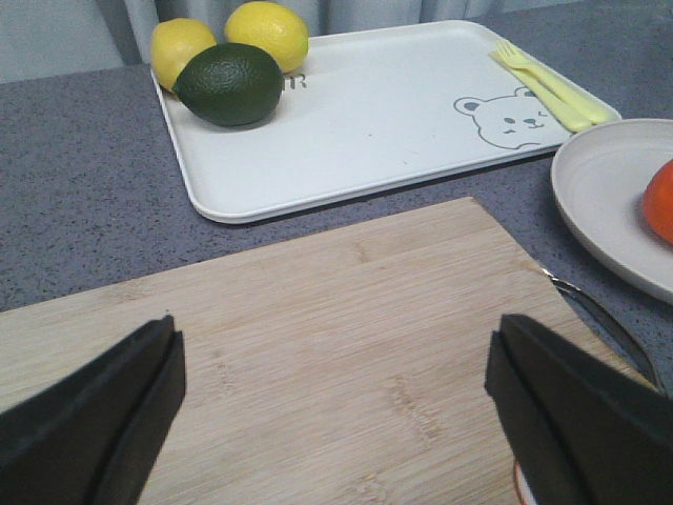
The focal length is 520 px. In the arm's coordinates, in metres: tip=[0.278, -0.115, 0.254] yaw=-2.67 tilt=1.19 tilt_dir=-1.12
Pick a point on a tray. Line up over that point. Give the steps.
Tray: at (389, 107)
Spot straight below the gripper: below the picture
Gap right in the picture ≈ 0.060 m
Gap up in the picture ≈ 0.364 m
Picture right, in the arm's axes = (cos(yaw), sin(yaw)) = (cos(-2.67), sin(-2.67)) = (-0.891, -0.454)
Picture up, in the arm's axes = (-sin(yaw), cos(yaw)) = (0.454, -0.891)
Move = gap right * picture right + gap up * picture up = 0.060 * (-0.891, -0.454) + 0.364 * (0.454, -0.891) = (0.112, -0.352) m
Target = tip + move = (0.278, -0.115) + (0.112, -0.352) = (0.390, -0.467) m
Length of the move = sqrt(0.112^2 + (-0.352)^2) = 0.369 m
Already lined up (within 0.02 m)? 0.369 >= 0.02, so no
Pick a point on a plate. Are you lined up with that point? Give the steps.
Plate: at (604, 167)
Spot straight below the gripper: below the picture
Gap right in the picture ≈ 0.224 m
Gap up in the picture ≈ 0.278 m
Picture right, in the arm's axes = (cos(yaw), sin(yaw)) = (cos(-2.67), sin(-2.67)) = (-0.891, -0.454)
Picture up, in the arm's axes = (-sin(yaw), cos(yaw)) = (0.454, -0.891)
Move = gap right * picture right + gap up * picture up = 0.224 * (-0.891, -0.454) + 0.278 * (0.454, -0.891) = (-0.073, -0.349) m
Target = tip + move = (0.278, -0.115) + (-0.073, -0.349) = (0.205, -0.464) m
Length of the move = sqrt((-0.073)^2 + (-0.349)^2) = 0.357 m
Lined up (within 0.02 m)? 0.357 >= 0.02, so no
